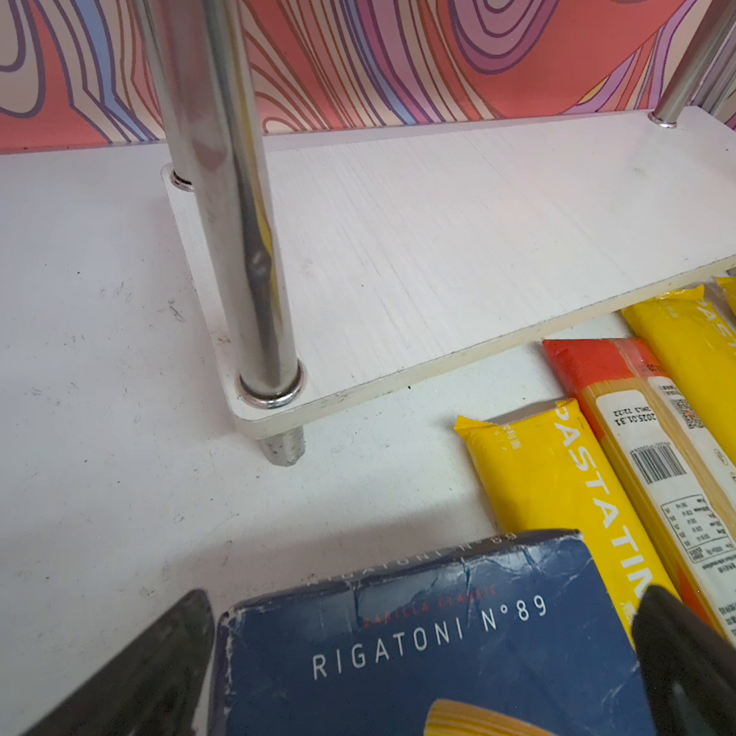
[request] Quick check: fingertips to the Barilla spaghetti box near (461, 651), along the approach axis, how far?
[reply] 1.2 in.
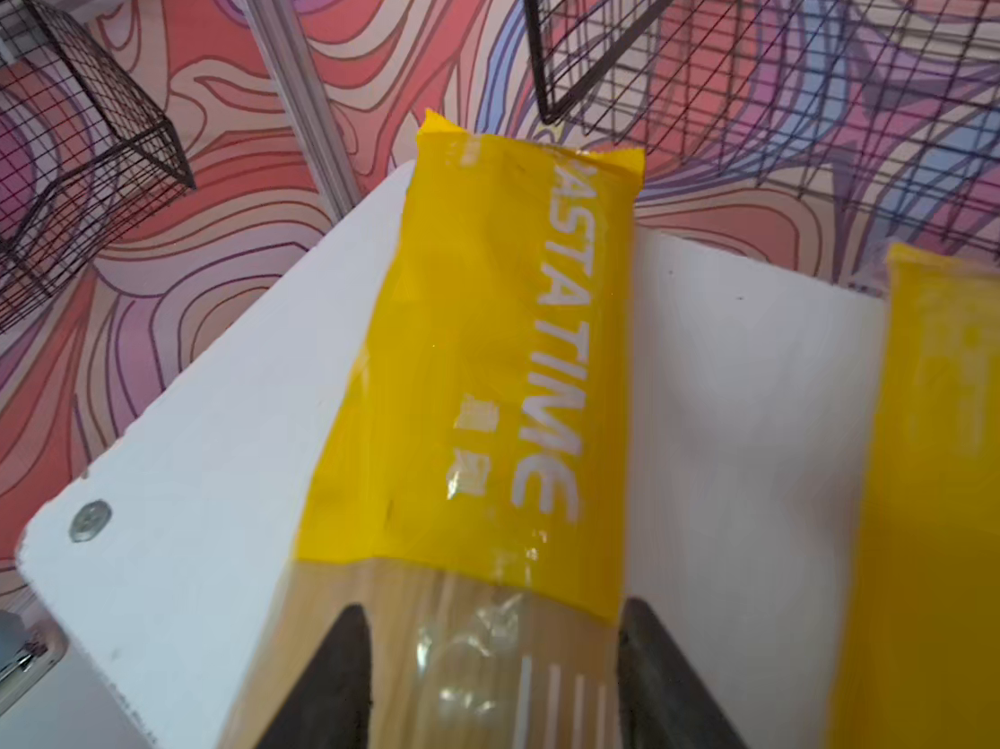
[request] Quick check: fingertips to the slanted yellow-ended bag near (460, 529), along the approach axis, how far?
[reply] 1.2 in.
